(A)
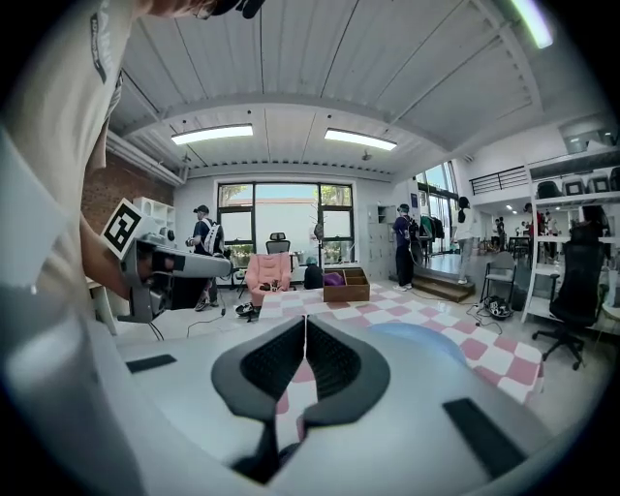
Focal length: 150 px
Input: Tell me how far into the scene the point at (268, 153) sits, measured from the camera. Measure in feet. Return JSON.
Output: {"estimate_ft": 9}
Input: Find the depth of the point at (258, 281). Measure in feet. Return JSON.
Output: {"estimate_ft": 7}
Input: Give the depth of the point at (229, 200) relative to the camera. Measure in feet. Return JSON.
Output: {"estimate_ft": 11}
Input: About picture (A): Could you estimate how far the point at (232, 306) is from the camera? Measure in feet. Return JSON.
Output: {"estimate_ft": 7}
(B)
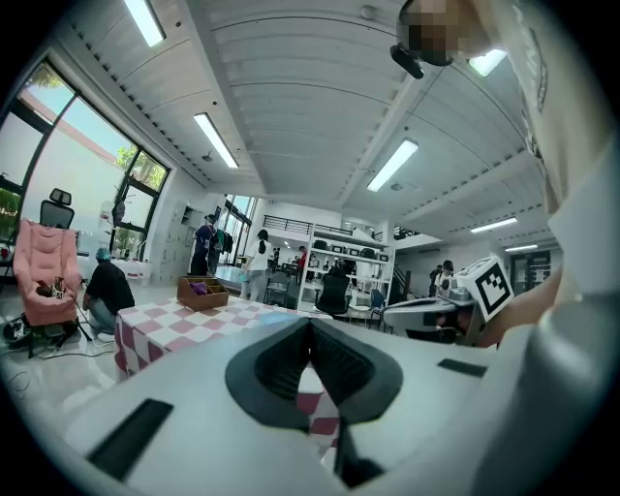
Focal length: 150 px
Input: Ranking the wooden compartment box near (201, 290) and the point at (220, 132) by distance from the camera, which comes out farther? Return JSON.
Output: {"estimate": "point at (220, 132)"}
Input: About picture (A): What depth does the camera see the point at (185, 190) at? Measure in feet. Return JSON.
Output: {"estimate_ft": 9}
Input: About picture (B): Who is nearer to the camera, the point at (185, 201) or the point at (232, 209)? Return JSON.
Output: {"estimate": "point at (185, 201)"}
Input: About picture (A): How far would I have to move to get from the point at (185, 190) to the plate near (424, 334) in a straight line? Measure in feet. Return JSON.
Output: {"estimate_ft": 15}
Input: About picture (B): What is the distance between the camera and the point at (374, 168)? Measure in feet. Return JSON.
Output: {"estimate_ft": 7}
